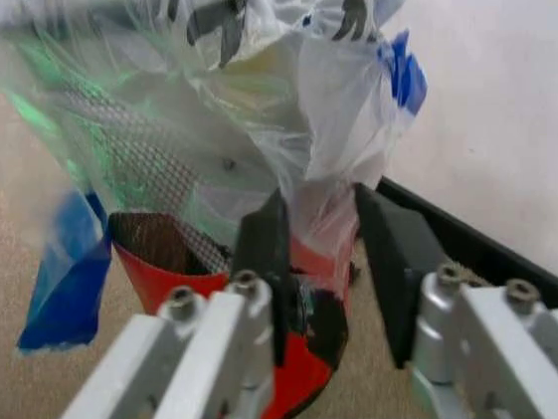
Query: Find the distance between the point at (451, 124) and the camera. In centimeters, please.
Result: 43.5 cm or so.
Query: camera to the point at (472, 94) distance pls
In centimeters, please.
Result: 40.0 cm.
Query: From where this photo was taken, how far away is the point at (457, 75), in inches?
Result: Close to 16.1 in.
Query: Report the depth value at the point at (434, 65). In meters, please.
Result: The depth is 0.430 m.
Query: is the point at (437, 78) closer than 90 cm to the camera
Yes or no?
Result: yes
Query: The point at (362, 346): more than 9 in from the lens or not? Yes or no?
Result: yes
